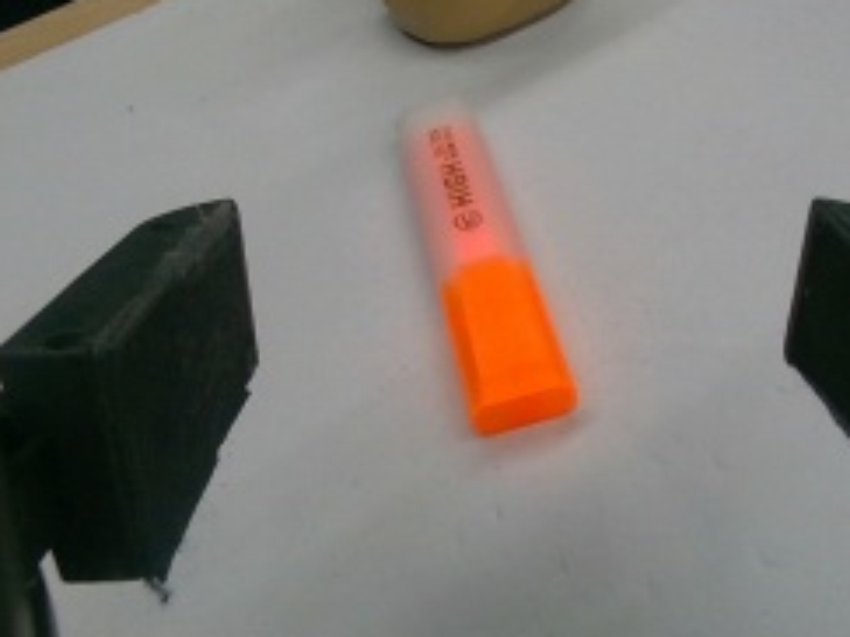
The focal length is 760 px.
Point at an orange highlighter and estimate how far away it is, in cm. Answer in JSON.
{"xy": [505, 344], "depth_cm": 17.2}
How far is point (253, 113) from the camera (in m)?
0.28
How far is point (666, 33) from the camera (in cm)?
27.0
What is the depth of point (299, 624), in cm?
15.0
